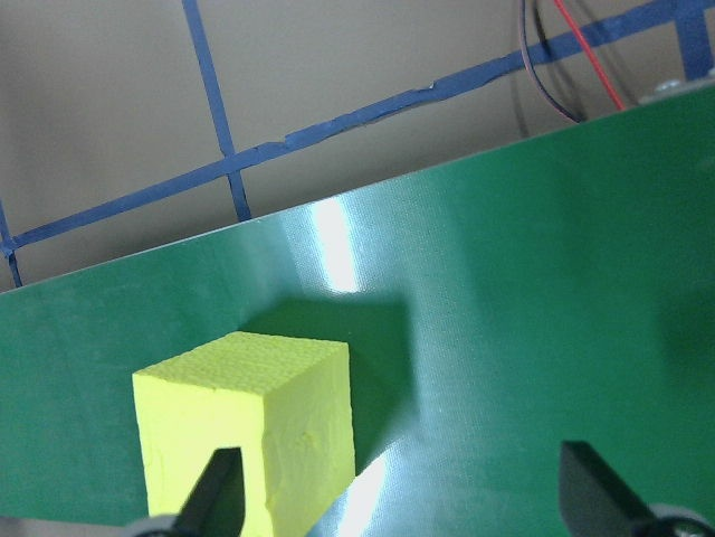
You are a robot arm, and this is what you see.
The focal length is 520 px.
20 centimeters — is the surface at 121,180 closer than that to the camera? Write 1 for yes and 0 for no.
0
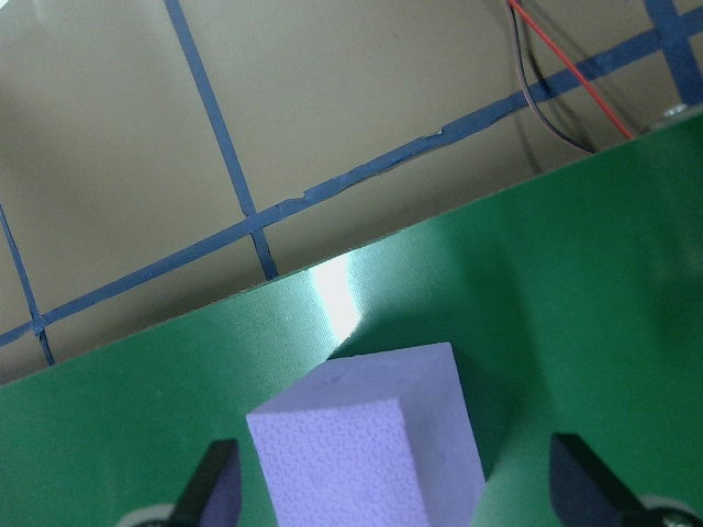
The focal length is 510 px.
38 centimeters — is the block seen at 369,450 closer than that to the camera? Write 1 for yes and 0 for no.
1
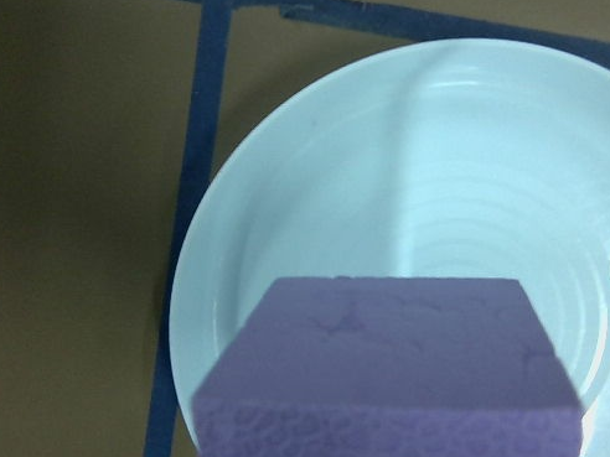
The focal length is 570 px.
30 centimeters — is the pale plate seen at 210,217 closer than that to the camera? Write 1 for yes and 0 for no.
1
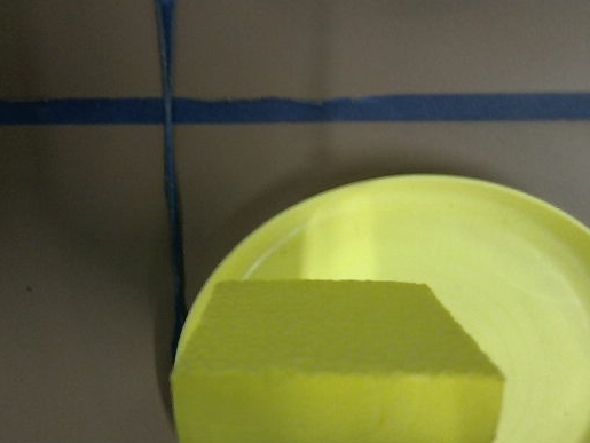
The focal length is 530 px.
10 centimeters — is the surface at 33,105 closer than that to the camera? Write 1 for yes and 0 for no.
0
